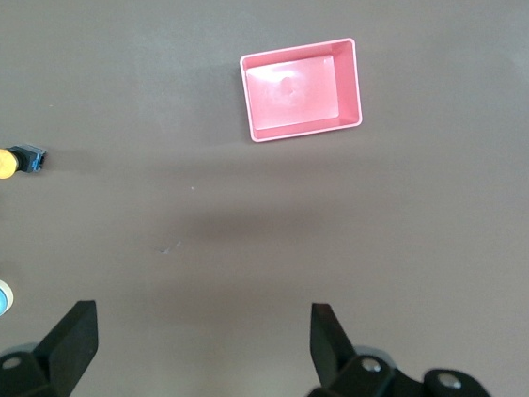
[request] With respect to the gripper, is the pink box at pixel column 301, row 89 located on the left or on the right?
[reply] right
[request] What lateral and vertical jog brings the TCP onto the line toward the yellow button at pixel column 0, row 162 in centimetres? Use signs: + is right and down.
[reply] [-28.5, -4.7]
[request] At what distance from the camera does the pink box at pixel column 301, row 89 appear in centimetres?
[reply] 52.5
[request] Per the end effector's camera, does it need to go up or down to point at the pink box at pixel column 301, row 89?
[reply] up
[request] how far till the fingertips are even with the yellow button at pixel column 0, row 162
[centimetres]
[reply] 31.3
